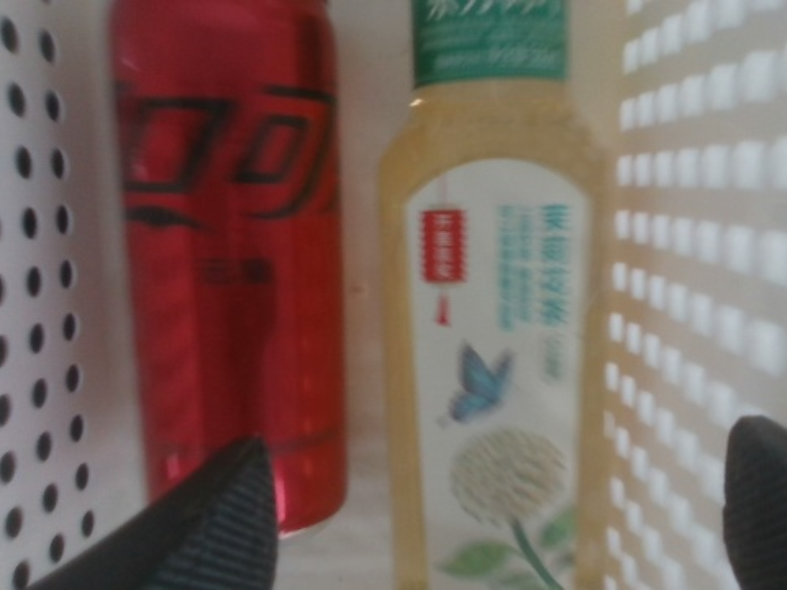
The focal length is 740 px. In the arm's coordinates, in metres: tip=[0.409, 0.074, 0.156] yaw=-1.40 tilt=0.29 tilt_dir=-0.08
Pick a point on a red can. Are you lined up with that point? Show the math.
Red can: pixel (228, 246)
Going straight down, the gripper lands at: (479, 392)
Offset right in the image: about -0.058 m
Offset up in the image: about 0.039 m
Image right, in the arm's axes = (cos(yaw), sin(yaw)) = (cos(-1.40), sin(-1.40)) = (0.170, -0.985)
Image up, in the arm's axes = (-sin(yaw), cos(yaw)) = (0.985, 0.170)
Move = offset right * image right + offset up * image up = -0.058 * (0.170, -0.985) + 0.039 * (0.985, 0.170) = (0.029, 0.064) m
New position = tip + move = (0.409, 0.074) + (0.029, 0.064) = (0.438, 0.138) m
Length of the move = sqrt(0.029^2 + 0.064^2) = 0.070 m
Lined up (within 0.02 m)? 0.070 >= 0.02, so no
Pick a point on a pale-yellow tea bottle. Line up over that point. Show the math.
Pale-yellow tea bottle: pixel (491, 330)
Going straight down, the gripper lands at: (479, 392)
Offset right in the image: about 0.004 m
Offset up in the image: about 0.016 m
Image right, in the arm's axes = (cos(yaw), sin(yaw)) = (cos(-1.40), sin(-1.40)) = (0.170, -0.985)
Image up, in the arm's axes = (-sin(yaw), cos(yaw)) = (0.985, 0.170)
Move = offset right * image right + offset up * image up = 0.004 * (0.170, -0.985) + 0.016 * (0.985, 0.170) = (0.016, -0.001) m
New position = tip + move = (0.409, 0.074) + (0.016, -0.001) = (0.425, 0.073) m
Length of the move = sqrt(0.016^2 + (-0.001)^2) = 0.016 m
Lined up before the move (within 0.02 m)? 0.016 < 0.02, so yes
